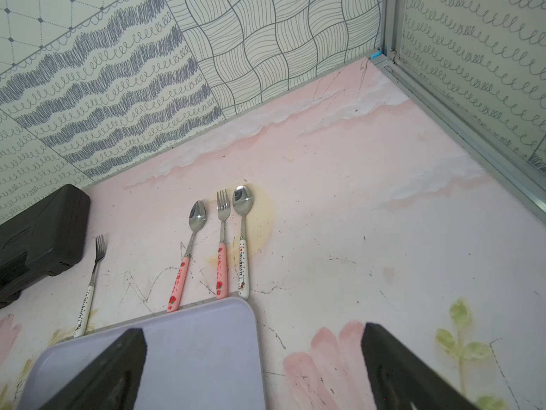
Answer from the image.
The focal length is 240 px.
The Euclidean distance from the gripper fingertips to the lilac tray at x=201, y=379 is 25.0 centimeters.
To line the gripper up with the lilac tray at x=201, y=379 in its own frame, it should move 6.2 centimeters left and 21.8 centimeters down.
